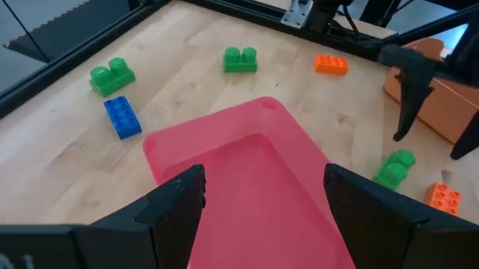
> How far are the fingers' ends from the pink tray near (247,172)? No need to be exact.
Roughly 23 cm
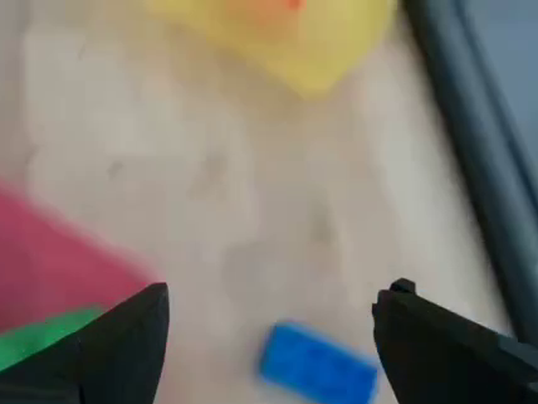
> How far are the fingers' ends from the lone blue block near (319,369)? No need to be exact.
Roughly 13 cm
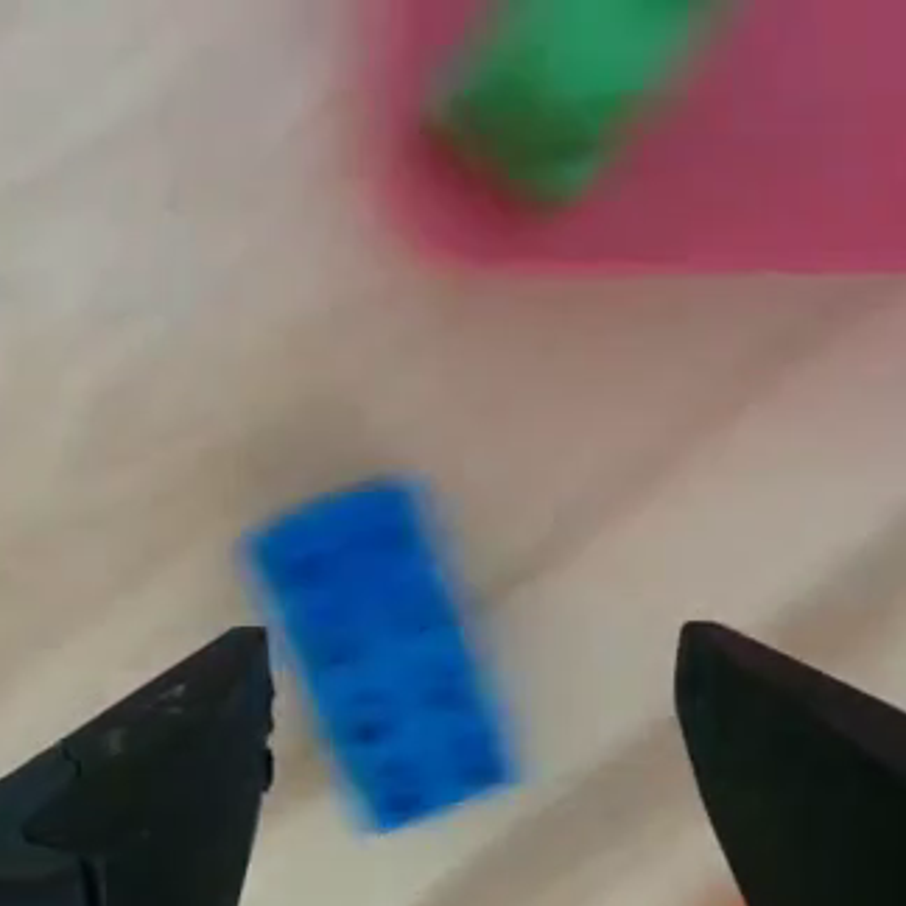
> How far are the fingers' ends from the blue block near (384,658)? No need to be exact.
Roughly 6 cm
